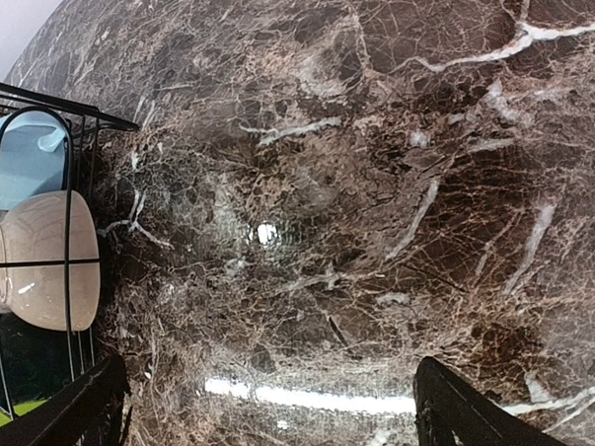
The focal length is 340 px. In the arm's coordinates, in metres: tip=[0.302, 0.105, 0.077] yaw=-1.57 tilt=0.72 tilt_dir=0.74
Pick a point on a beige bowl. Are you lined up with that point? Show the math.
Beige bowl: pixel (30, 234)
Where the gripper would land, going straight down: (345, 326)
Gap right in the picture ≈ -0.187 m
Gap up in the picture ≈ 0.042 m
Picture right, in the arm's axes = (cos(yaw), sin(yaw)) = (cos(-1.57), sin(-1.57)) = (0.001, -1.000)
Picture up, in the arm's axes = (-sin(yaw), cos(yaw)) = (1.000, 0.001)
Move = gap right × picture right + gap up × picture up = -0.187 × (0.001, -1.000) + 0.042 × (1.000, 0.001) = (0.042, 0.187) m
New position = tip + move = (0.302, 0.105) + (0.042, 0.187) = (0.344, 0.292) m
Distance to move = √(0.042² + 0.187²) = 0.192 m
Lined up (within 0.02 m)? 0.192 ≥ 0.02, so no
